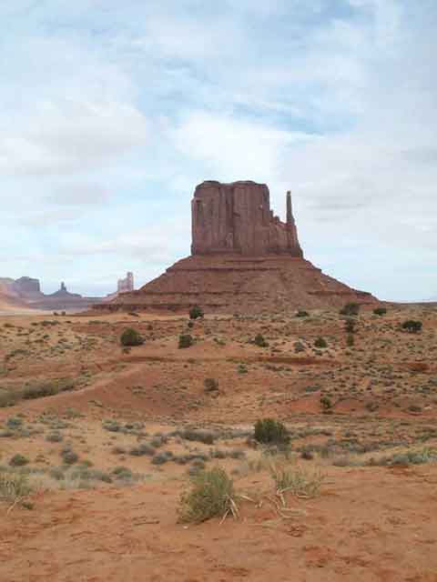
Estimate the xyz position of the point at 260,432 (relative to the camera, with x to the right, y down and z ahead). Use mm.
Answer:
(1216, 4067, 16922)

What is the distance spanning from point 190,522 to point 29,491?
3158mm

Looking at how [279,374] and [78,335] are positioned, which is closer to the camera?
[279,374]

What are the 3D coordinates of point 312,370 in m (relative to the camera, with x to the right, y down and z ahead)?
(5.11, 4.32, 31.97)

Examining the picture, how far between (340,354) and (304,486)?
95.4 ft

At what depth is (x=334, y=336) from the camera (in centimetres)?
4184

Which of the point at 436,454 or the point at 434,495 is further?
the point at 436,454

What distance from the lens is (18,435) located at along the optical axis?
48.8ft

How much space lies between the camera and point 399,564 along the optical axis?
525cm

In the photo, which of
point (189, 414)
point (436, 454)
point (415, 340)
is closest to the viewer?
point (436, 454)

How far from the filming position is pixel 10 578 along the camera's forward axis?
18.3 feet

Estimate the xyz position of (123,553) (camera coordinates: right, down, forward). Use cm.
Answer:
(-98, 270, 606)

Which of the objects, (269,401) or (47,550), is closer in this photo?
(47,550)

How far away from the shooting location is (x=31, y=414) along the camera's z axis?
19.8 metres

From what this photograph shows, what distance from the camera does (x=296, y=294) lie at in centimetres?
7950

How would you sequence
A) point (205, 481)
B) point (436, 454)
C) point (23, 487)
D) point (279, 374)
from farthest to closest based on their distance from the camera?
point (279, 374) → point (436, 454) → point (23, 487) → point (205, 481)

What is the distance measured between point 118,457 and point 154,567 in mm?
8537

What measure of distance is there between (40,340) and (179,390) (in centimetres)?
1641

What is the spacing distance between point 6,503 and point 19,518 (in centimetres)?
73

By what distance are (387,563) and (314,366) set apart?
92.2ft

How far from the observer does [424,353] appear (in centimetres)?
3466

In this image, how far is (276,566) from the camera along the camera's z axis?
211 inches

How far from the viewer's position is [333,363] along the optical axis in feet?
110
